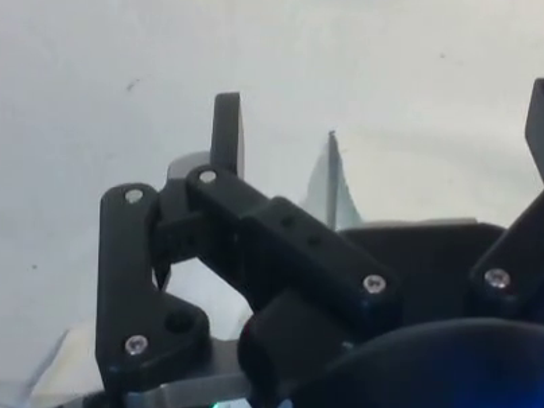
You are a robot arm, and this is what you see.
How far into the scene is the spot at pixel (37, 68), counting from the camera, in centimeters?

About 58.3 cm.

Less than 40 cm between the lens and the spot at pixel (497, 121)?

no

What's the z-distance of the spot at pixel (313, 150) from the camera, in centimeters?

Roughly 64.8 cm from the viewpoint.

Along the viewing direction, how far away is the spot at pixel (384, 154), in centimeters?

Somewhere near 65.3 cm.

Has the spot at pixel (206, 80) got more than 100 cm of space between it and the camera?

no

